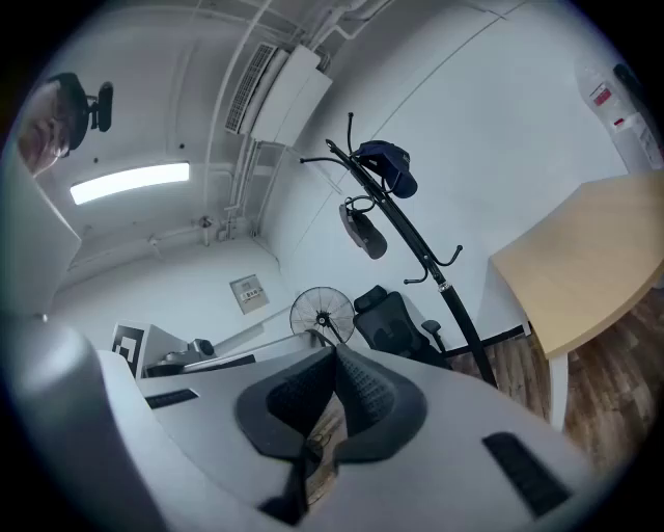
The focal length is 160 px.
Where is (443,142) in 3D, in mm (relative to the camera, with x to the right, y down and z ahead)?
(842, -952, 872)

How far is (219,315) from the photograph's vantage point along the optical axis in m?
1.921

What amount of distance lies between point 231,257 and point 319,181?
190.9 cm

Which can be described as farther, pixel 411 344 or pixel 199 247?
pixel 199 247

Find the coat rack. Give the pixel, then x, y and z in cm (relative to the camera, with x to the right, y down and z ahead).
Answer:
[414,238], at (28.3, -10.1, 51.2)

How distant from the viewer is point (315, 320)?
2.083 m

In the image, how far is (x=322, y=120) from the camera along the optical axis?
56.44 inches

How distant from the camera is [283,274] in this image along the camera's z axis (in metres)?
2.832

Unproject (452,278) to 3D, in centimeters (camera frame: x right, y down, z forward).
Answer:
(101.7, 9.9, 115.6)

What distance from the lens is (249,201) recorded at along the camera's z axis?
2.239 meters

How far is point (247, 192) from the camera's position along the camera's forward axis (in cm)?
208.0

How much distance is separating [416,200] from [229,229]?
275.9 cm

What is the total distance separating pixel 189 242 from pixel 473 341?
11.114 feet

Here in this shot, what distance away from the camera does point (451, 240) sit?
1084 millimetres

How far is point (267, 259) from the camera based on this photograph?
2785mm

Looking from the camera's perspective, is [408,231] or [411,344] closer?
[408,231]

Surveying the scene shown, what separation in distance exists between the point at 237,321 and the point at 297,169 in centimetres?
229.6

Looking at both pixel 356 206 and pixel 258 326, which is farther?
pixel 258 326
